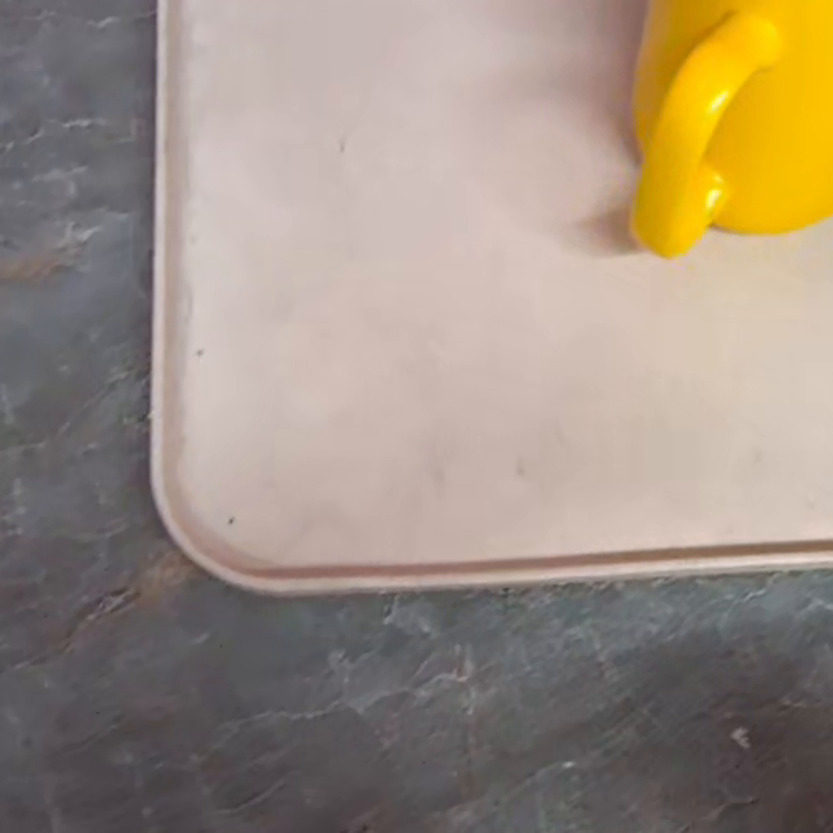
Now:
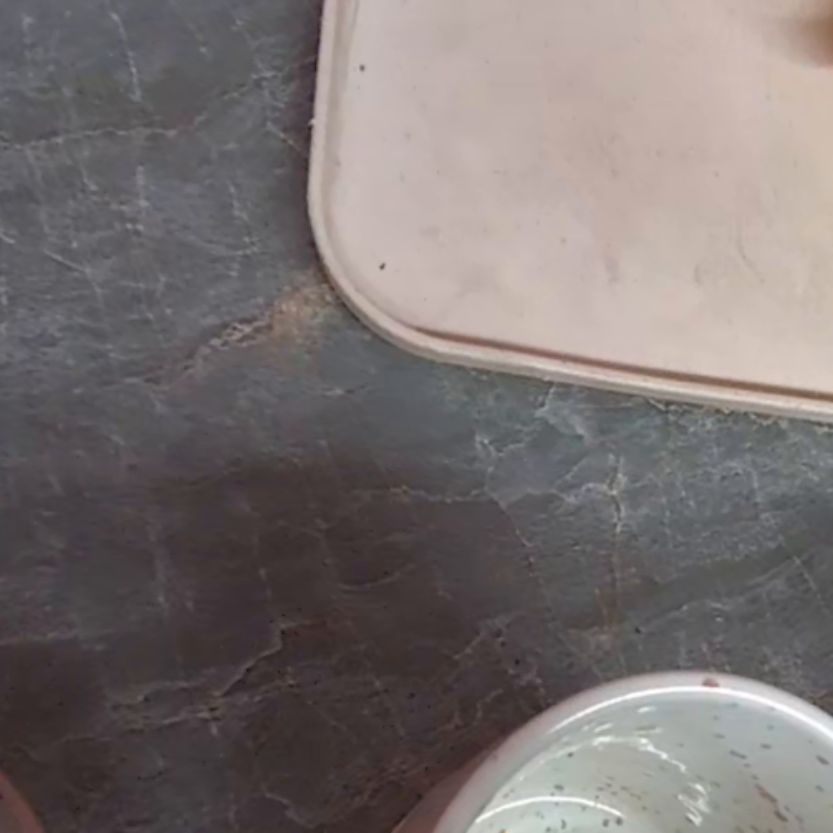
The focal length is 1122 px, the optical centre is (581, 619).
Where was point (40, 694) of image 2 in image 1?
out of view
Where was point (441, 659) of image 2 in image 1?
out of view
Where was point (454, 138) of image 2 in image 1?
[286, 395]
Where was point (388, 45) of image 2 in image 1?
[221, 328]
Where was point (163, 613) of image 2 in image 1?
out of view
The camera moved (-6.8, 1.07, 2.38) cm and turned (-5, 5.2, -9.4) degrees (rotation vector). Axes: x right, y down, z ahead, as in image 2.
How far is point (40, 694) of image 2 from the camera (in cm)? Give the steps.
Match in image 1: out of view, so can't triangulate
Estimated depth: about 23.3 cm
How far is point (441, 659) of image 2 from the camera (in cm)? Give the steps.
Match in image 1: out of view, so can't triangulate
Estimated depth: about 25.7 cm
